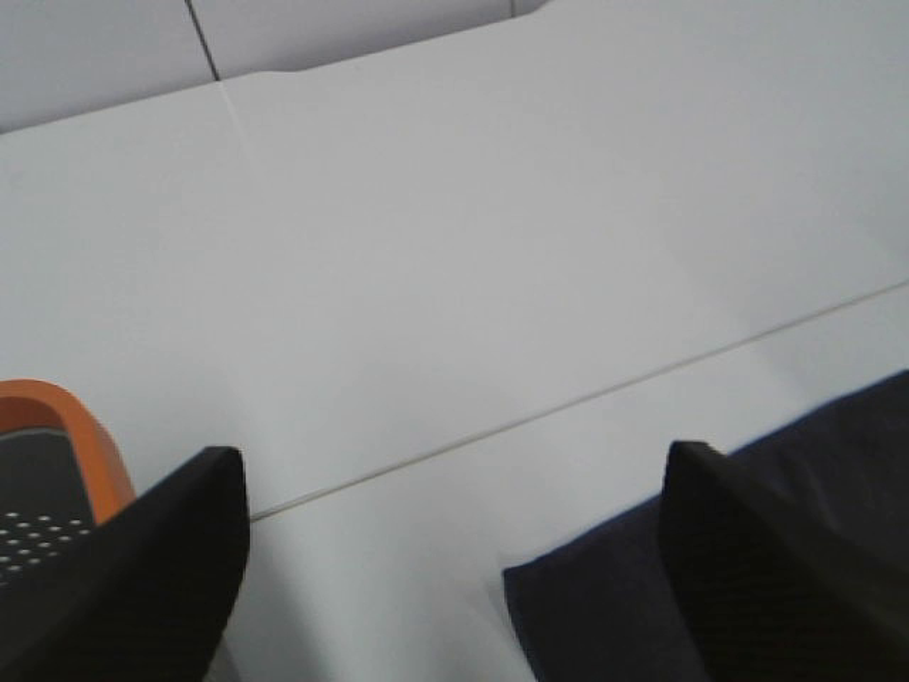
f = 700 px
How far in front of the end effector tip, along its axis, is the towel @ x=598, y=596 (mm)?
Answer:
226
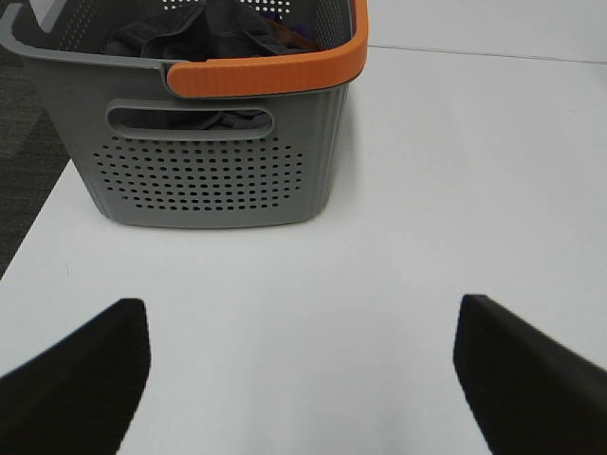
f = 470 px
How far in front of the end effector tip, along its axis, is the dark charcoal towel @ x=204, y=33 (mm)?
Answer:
430
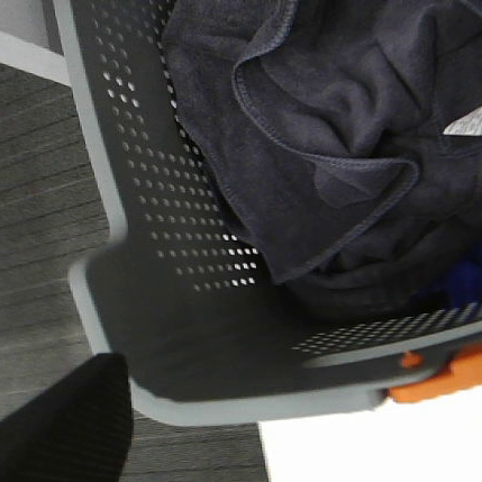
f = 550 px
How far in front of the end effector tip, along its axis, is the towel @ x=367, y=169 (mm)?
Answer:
180
